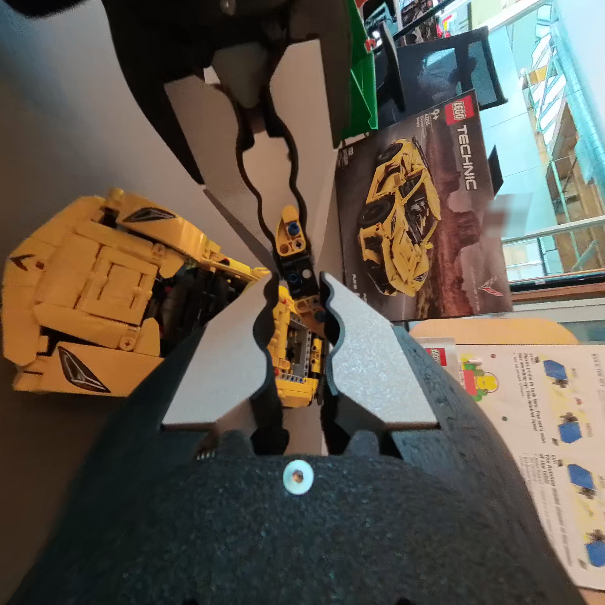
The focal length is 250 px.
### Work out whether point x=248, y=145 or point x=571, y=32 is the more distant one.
Point x=571, y=32, it's more distant.

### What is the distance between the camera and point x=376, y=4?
The camera is 1000 mm from point x=376, y=4.

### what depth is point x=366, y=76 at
Approximately 545 mm.

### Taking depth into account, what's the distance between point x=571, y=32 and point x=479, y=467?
About 5985 mm.

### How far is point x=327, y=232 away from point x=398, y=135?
226 mm

